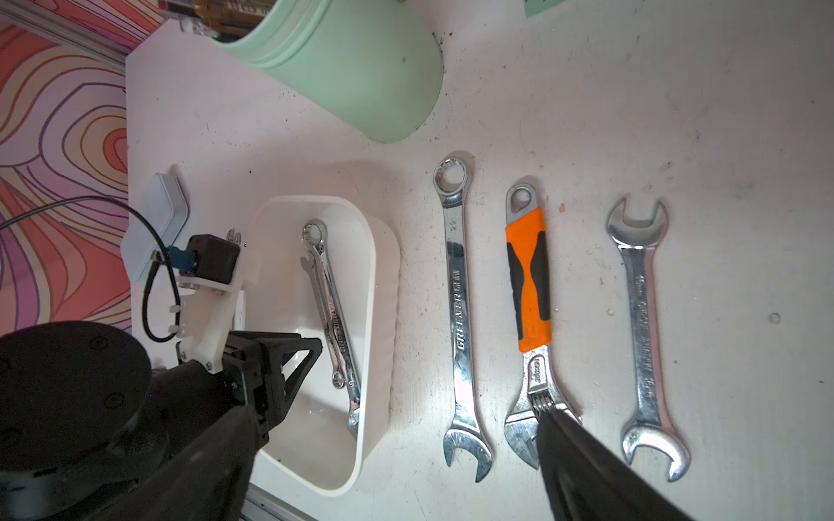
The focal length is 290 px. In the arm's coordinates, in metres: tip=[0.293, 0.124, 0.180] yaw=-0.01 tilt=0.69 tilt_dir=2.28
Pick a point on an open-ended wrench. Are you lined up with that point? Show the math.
Open-ended wrench: pixel (464, 436)
Going straight down, the gripper lands at: (504, 331)
Offset right in the image ≈ -0.034 m
Offset up in the image ≈ -0.089 m
Image right, in the arm's axes = (cos(yaw), sin(yaw)) = (cos(-0.01), sin(-0.01)) = (1.000, -0.010)
Image up, in the arm's axes = (-sin(yaw), cos(yaw)) = (0.010, 1.000)
Move = offset right × image right + offset up × image up = -0.034 × (1.000, -0.010) + (-0.089) × (0.010, 1.000) = (-0.035, -0.089) m
New position = tip + move = (0.293, 0.124) + (-0.035, -0.089) = (0.258, 0.035) m
Length of the move = √((-0.035)² + (-0.089)²) = 0.096 m
Lined up (within 0.02 m)? 0.096 ≥ 0.02, so no
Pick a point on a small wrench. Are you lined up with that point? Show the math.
Small wrench: pixel (314, 234)
Going straight down, the gripper lands at: (504, 331)
Offset right in the image ≈ -0.213 m
Offset up in the image ≈ 0.087 m
Image right, in the arm's axes = (cos(yaw), sin(yaw)) = (cos(-0.01), sin(-0.01)) = (1.000, -0.010)
Image up, in the arm's axes = (-sin(yaw), cos(yaw)) = (0.010, 1.000)
Move = offset right × image right + offset up × image up = -0.213 × (1.000, -0.010) + 0.087 × (0.010, 1.000) = (-0.212, 0.089) m
New position = tip + move = (0.293, 0.124) + (-0.212, 0.089) = (0.081, 0.213) m
Length of the move = √((-0.212)² + 0.089²) = 0.230 m
Lined up (within 0.02 m)? 0.230 ≥ 0.02, so no
